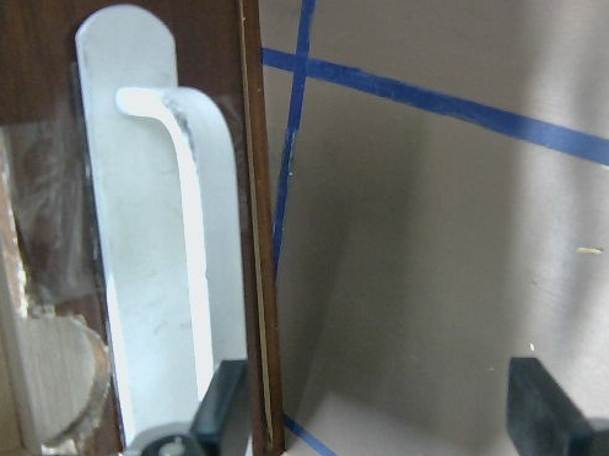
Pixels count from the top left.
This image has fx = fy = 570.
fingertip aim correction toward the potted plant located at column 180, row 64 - potted plant not visible
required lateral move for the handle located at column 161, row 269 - left
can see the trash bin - nope
